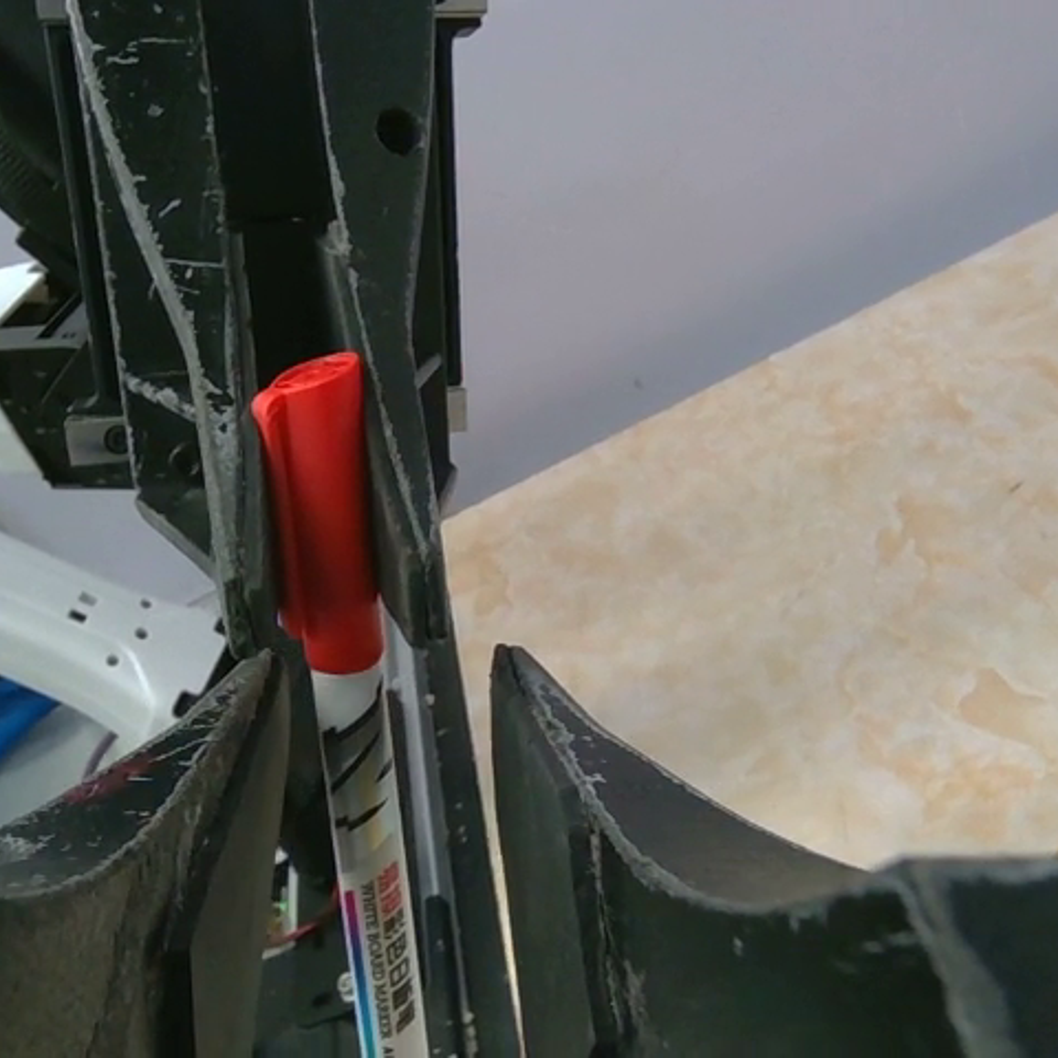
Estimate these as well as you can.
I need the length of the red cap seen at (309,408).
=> about 4.0 cm
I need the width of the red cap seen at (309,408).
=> about 1.2 cm
